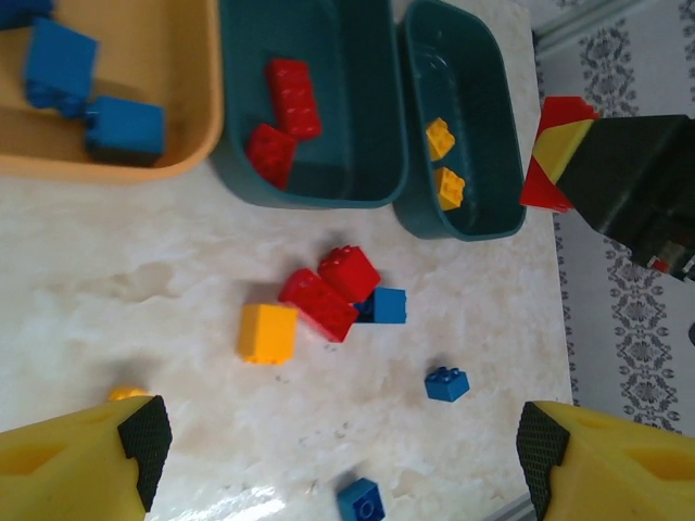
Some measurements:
Q1. Would the blue cube brick @ (59,71) be left of centre in a horizontally flipped copy of this image?
A1. no

Q2. If the camera panned right, would the blue cube brick @ (59,71)'s distance from the centre of the view grow?
A2. yes

